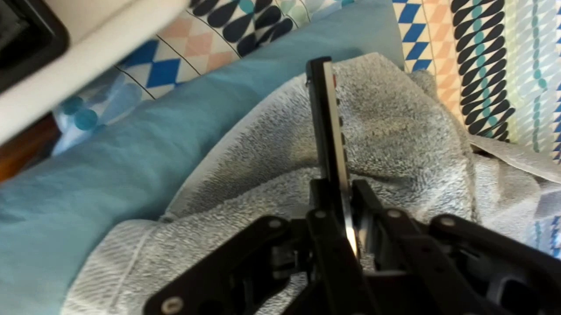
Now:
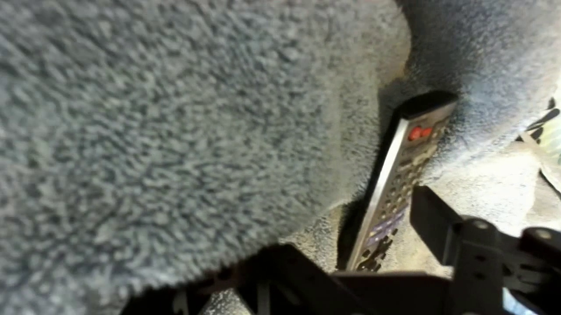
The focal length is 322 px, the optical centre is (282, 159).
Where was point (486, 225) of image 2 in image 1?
on the gripper
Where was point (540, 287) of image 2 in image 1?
on the gripper
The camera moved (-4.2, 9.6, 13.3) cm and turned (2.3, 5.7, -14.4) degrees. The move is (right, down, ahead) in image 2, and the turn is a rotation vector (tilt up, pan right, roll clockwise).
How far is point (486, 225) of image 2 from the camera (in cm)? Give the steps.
In image 1: it moves with the camera, so can't triangulate
Estimated depth ~ 12.5 cm
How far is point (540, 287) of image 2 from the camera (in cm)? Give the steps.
In image 1: it moves with the camera, so can't triangulate
Estimated depth ~ 11.3 cm
